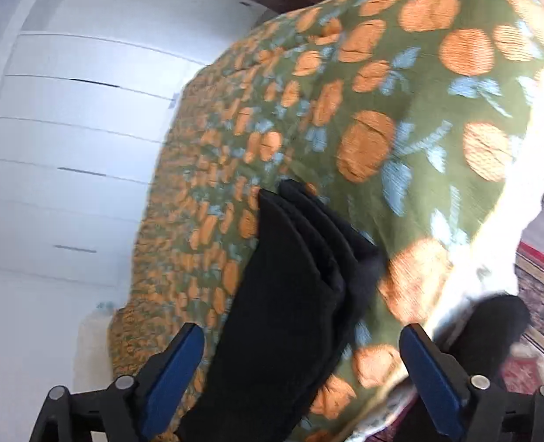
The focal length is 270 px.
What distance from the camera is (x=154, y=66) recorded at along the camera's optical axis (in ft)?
6.170

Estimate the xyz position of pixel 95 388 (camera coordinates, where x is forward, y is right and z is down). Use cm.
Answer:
(118.6, -117.4, 100.0)

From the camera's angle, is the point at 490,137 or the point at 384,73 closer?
the point at 490,137

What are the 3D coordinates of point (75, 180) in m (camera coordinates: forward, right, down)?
(1.953, -1.793, -0.425)

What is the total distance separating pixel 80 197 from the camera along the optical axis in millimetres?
2031

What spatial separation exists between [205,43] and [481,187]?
2.933 meters

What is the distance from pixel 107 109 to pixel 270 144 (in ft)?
7.549

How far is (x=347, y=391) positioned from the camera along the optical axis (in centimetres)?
14.1

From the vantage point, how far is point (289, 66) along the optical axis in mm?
276

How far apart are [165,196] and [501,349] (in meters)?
1.054

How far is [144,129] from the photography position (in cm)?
208.4

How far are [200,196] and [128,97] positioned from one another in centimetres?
203.0

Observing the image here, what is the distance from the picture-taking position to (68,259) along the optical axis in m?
2.156

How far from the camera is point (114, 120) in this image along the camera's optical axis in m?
1.926

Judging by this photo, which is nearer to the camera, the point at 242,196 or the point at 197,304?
the point at 242,196

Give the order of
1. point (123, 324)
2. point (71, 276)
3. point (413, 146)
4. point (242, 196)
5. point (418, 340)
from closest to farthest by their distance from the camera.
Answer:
point (418, 340), point (413, 146), point (242, 196), point (123, 324), point (71, 276)

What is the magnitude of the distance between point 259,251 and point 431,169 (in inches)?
6.05

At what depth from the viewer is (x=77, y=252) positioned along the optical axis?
218.6 cm

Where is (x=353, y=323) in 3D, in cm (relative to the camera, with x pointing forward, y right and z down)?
(12.7, 4.1, 5.2)

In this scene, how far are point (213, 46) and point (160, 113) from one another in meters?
0.943

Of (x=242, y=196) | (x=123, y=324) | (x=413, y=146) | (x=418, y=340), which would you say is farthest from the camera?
(x=123, y=324)

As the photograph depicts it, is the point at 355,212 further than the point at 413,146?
Yes

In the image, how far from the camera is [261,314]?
0.682 feet
